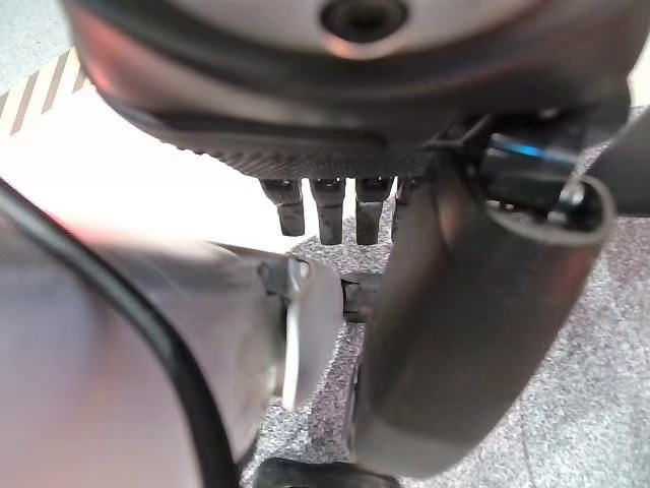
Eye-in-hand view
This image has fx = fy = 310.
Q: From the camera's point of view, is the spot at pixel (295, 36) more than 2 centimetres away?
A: Yes.
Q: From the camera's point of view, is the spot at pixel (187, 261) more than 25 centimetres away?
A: No.
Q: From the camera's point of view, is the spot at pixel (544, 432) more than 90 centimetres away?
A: No.
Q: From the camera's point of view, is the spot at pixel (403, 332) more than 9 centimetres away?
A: No.
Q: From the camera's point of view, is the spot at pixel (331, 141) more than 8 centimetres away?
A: No.
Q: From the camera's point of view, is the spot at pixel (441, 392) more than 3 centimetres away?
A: Yes.
